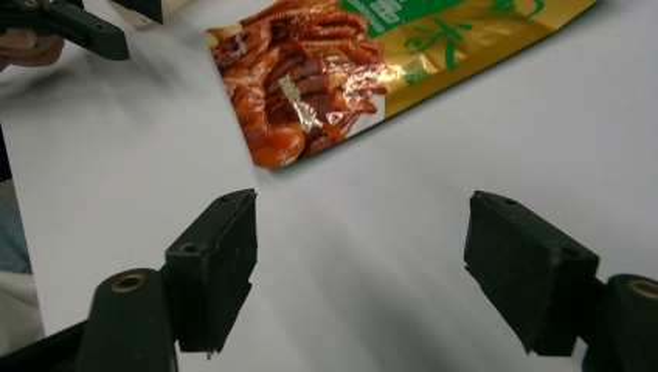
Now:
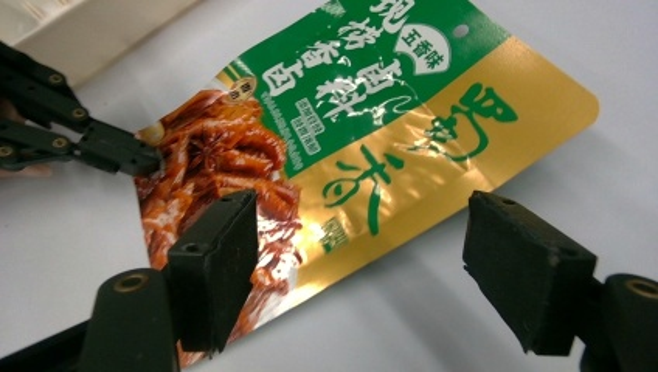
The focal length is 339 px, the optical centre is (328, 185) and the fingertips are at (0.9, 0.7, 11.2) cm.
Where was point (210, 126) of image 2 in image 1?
[292, 13]
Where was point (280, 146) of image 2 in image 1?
[361, 19]
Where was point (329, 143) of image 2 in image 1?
[407, 13]
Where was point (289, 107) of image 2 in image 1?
out of view
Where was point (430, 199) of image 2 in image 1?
[498, 45]
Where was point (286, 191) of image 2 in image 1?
[371, 45]
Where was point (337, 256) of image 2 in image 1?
[419, 86]
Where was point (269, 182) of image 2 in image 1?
[354, 41]
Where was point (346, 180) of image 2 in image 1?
[424, 37]
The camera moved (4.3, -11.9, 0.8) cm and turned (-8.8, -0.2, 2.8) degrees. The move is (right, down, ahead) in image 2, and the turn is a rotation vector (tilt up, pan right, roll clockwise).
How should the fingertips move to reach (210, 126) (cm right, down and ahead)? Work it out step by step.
In image 1: (292, 13)
Lens distortion: small
With the camera's turn undone = (292, 13) rotated by (8.8, 0.2, -2.8) degrees = (279, -56)
Shift in y = -56 - 126 = -182 px
Pixels from centre = -56 - 185 = -241 px
Depth = (focal length * move down - pixels from centre * move ahead) / shift = (339 * (-11.9) - (-241) * 0.8) / (-182) = (-4034.1 - (-192.8)) / (-182) = -3841.3 / (-182) = 21.1 cm
Right of the camera = (x - centre x) * depth / focal length = (210 - 328) * 21.1 / 339 = -7.3 cm
Down from the camera = (y - centre y) * depth / focal length = (126 - 185) * 21.1 / 339 = -3.7 cm
Offset = (right, down, depth) - fingertips = (-7.3, -3.7, 21.1) - (0.9, 0.7, 11.2) = (-8.2, -4.4, 9.9) cm
Between the fingers? no
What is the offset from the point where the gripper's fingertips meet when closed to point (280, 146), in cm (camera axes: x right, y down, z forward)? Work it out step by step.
In image 1: (361, 19)
Lens distortion: small
With the camera's turn undone = (361, 19) rotated by (8.8, 0.2, -2.8) degrees = (355, -53)
Shift in y = -53 - 146 = -199 px
Pixels from centre = -53 - 185 = -238 px
Depth = (focal length * move down - pixels from centre * move ahead) / shift = (339 * (-11.9) - (-238) * 0.8) / (-199) = (-4034.1 - (-190.4)) / (-199) = -3843.7 / (-199) = 19.3 cm
Right of the camera = (x - centre x) * depth / focal length = (280 - 328) * 19.3 / 339 = -2.7 cm
Down from the camera = (y - centre y) * depth / focal length = (146 - 185) * 19.3 / 339 = -2.2 cm
Offset = (right, down, depth) - fingertips = (-2.7, -2.2, 19.3) - (0.9, 0.7, 11.2) = (-3.6, -2.9, 8.1) cm
Between the fingers? no
